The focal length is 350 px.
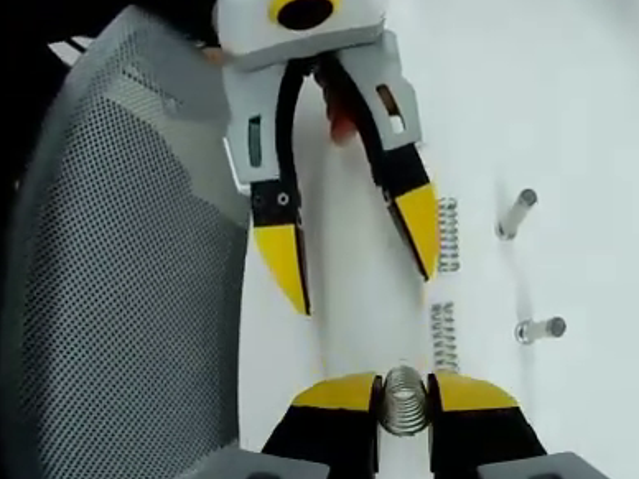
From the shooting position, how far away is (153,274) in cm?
23.9

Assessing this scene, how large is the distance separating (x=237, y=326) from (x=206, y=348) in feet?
0.135

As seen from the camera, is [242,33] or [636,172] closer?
[242,33]

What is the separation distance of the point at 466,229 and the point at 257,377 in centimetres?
19.1

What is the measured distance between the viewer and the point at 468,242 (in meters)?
0.236

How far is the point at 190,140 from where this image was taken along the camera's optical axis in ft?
0.876

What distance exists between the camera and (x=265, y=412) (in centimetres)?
23.4

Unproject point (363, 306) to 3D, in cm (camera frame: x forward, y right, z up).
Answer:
(24.1, 3.0, -4.7)

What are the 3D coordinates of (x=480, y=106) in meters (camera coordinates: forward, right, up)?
(0.271, 0.139, 0.120)

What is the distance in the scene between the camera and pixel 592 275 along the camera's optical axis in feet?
0.656

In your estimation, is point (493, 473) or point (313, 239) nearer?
point (493, 473)

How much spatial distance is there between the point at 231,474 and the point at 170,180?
0.776 feet

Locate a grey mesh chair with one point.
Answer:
[130,279]

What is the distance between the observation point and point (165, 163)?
248 millimetres

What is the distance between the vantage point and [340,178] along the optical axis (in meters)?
0.280

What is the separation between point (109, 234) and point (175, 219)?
0.191 ft

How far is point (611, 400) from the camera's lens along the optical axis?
0.165 metres
